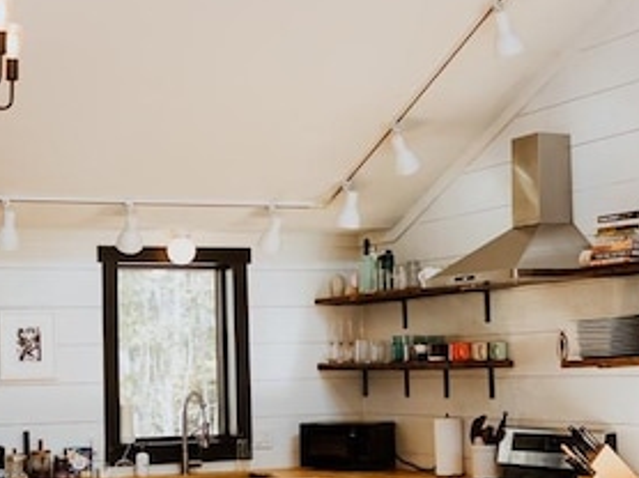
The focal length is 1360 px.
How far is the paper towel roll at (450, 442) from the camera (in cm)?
635.5
